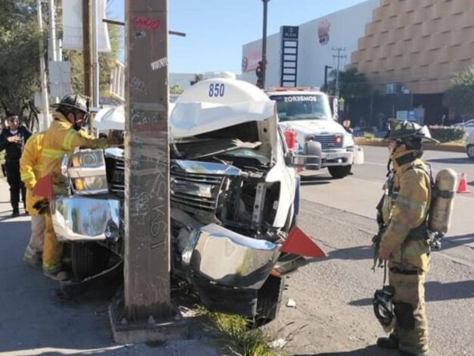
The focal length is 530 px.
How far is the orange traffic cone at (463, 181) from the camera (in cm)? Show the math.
Endpoints: (461, 172), (466, 193)
Physical size ≈ 37.3 cm
Size in pixels = √((466 - 461)² + (193 - 172)²) = 22 px
Distance from the camera = focal length × physical size / size in pixels = 530 × 37.3 / 22 = 898.6 cm
